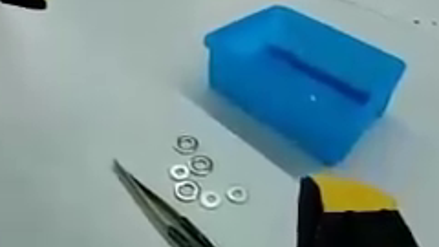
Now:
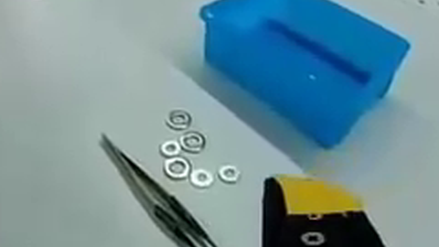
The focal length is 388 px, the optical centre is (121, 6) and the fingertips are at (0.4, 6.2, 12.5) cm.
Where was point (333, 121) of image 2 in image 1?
[335, 140]
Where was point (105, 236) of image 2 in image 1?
out of view
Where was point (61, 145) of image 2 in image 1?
[69, 170]
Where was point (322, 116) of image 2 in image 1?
[324, 135]
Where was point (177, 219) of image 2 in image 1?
[189, 238]
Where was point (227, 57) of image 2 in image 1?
[231, 83]
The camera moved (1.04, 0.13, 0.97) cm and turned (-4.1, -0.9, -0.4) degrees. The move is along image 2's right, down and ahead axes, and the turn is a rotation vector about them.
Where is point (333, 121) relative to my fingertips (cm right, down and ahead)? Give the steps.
In image 1: (335, 140)
Lens distortion: too large to triangulate
Estimated depth ≈ 23.9 cm
Right of the camera ≈ 15.2 cm
Down from the camera ≈ 8.3 cm
From the fingertips = (right, down, depth) - fingertips = (15.2, 8.3, 23.9) - (0.4, 6.2, 12.5) = (14.8, 2.1, 11.4) cm
Between the fingers? no
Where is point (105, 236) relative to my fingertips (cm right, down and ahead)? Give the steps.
In image 1: out of view, so can't triangulate
Estimated depth ≈ 20.9 cm
Right of the camera ≈ -1.0 cm
Down from the camera ≈ 14.2 cm
From the fingertips = (right, down, depth) - fingertips = (-1.0, 14.2, 20.9) - (0.4, 6.2, 12.5) = (-1.4, 8.0, 8.4) cm
Between the fingers? no
